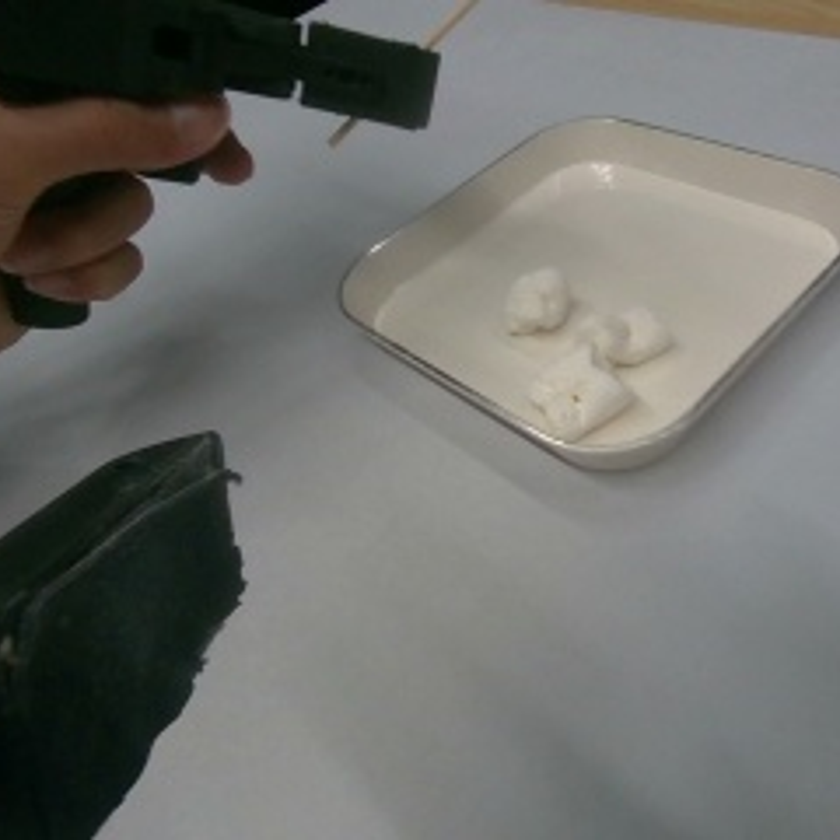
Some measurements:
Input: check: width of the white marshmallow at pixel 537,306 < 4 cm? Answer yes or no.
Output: yes
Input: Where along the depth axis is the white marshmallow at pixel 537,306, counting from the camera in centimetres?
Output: 26 cm
